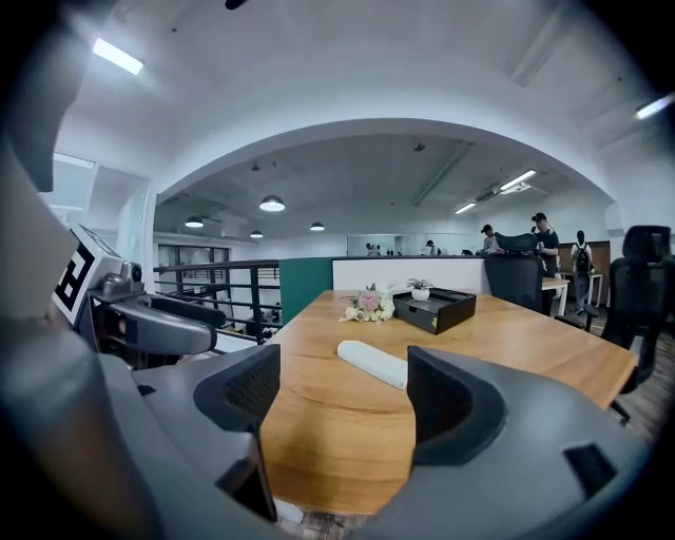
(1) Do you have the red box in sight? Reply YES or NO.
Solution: NO
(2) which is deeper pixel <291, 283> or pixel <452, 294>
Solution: Pixel <291, 283> is more distant.
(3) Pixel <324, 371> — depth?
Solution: I'd say 28.5 centimetres.
